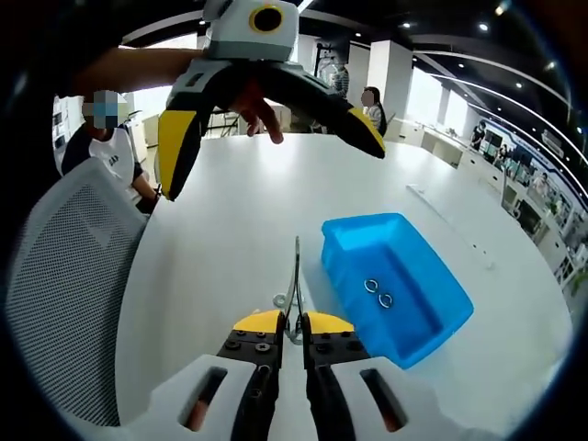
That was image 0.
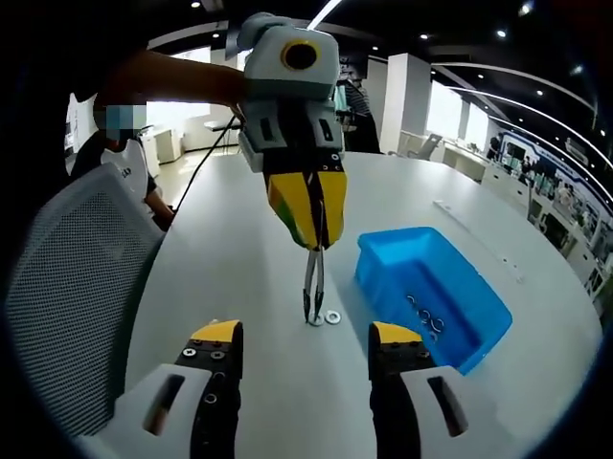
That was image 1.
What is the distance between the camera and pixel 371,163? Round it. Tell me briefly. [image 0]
The camera sees pixel 371,163 at a depth of 53cm.
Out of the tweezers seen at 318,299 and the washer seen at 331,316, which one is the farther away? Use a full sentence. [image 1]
Of the tweezers seen at 318,299 and the washer seen at 331,316, the one farther from the camera is the washer.
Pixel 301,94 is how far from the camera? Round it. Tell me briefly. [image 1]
Pixel 301,94 is at a depth of 14cm.
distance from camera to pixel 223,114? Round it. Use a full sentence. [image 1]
Seen from the camera, pixel 223,114 lies at a depth of 345cm.
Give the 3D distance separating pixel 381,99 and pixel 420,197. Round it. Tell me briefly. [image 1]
From pixel 381,99 to pixel 420,197 it is 443cm.
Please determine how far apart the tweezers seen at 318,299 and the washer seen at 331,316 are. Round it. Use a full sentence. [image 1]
Measured in 3D, the distance from the tweezers seen at 318,299 to the washer seen at 331,316 is 4cm.
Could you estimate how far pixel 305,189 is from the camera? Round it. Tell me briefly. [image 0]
Pixel 305,189 lies at roughly 37cm from the camera.
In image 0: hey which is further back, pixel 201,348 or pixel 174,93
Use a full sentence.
Ranking pixel 201,348 and pixel 174,93 by depth, the farther comes out as pixel 201,348.
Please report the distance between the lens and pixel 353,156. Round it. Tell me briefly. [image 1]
The depth of pixel 353,156 is 71cm.
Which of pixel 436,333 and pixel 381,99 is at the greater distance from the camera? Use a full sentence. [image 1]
Given pixel 436,333 and pixel 381,99, the farther one from the lens is pixel 381,99.
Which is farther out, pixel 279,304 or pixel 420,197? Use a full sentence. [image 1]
When pixel 279,304 and pixel 420,197 are compared by camera distance, the farther is pixel 420,197.
